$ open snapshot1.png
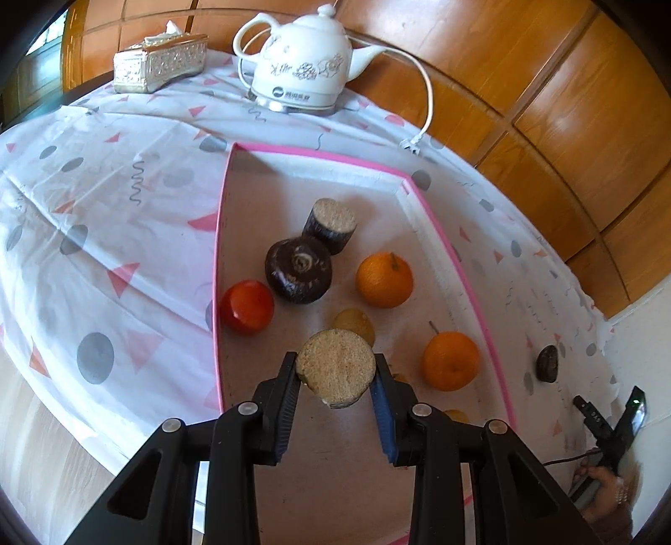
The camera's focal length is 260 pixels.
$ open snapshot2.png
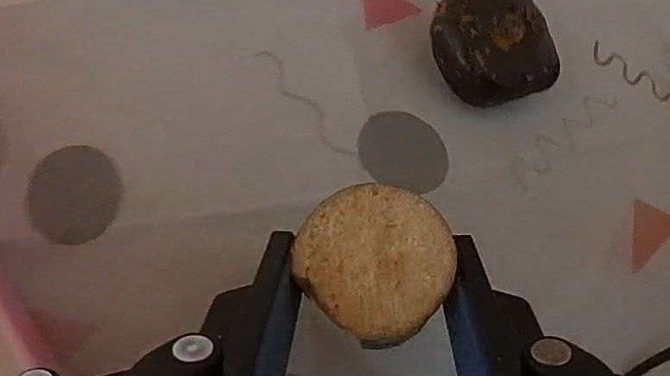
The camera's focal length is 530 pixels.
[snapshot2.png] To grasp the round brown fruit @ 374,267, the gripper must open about 3 cm.
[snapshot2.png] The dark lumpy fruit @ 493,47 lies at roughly 17 cm from the camera.
